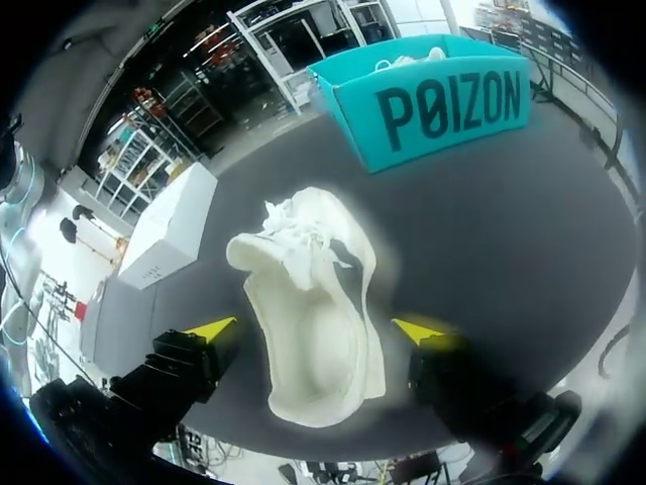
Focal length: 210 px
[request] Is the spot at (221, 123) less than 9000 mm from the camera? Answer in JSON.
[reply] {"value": true}
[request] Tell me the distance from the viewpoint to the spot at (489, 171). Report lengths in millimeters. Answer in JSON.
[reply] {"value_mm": 231}
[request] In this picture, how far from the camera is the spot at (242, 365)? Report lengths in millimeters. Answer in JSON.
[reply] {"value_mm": 262}
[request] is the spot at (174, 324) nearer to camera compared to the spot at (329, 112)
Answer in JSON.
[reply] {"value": true}
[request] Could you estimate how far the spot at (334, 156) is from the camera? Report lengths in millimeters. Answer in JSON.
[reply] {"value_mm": 393}
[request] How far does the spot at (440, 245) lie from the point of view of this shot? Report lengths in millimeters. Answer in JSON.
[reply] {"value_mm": 226}
